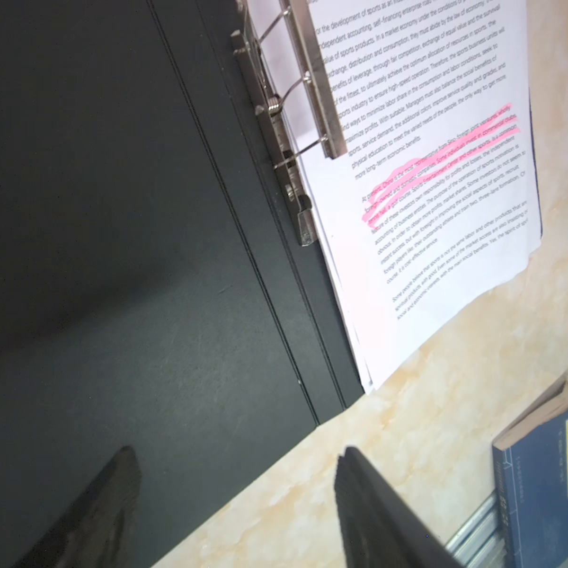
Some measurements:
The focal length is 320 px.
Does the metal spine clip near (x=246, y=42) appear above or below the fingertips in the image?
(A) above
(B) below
(A) above
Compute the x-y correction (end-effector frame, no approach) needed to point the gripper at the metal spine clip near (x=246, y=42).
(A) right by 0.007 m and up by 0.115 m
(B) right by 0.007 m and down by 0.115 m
(A) right by 0.007 m and up by 0.115 m
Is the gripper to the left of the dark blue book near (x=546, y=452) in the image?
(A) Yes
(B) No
(A) Yes
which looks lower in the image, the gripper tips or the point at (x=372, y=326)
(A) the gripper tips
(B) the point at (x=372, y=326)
(A) the gripper tips
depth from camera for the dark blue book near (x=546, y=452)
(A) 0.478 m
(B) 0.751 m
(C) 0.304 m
(C) 0.304 m
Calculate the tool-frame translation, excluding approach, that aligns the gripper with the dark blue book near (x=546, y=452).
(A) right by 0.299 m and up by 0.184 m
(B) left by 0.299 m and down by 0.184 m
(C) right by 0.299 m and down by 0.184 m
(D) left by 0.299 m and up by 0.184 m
(C) right by 0.299 m and down by 0.184 m
